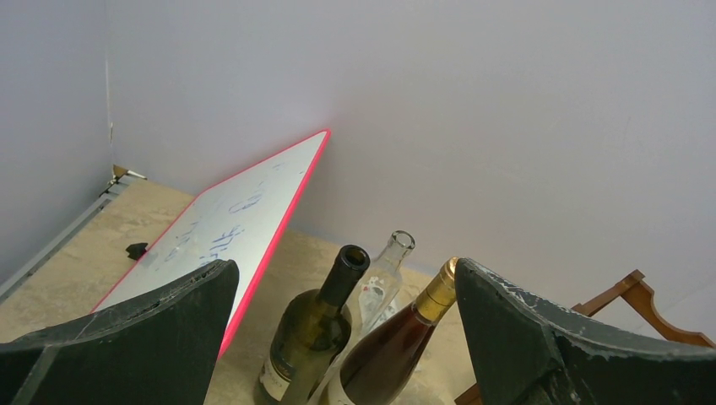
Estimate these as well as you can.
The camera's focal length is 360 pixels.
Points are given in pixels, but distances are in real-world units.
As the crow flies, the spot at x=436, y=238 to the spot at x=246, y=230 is 16.3 inches.
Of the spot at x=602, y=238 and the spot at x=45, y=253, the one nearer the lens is the spot at x=45, y=253.
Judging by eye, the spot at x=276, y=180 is 19.1 inches from the camera.
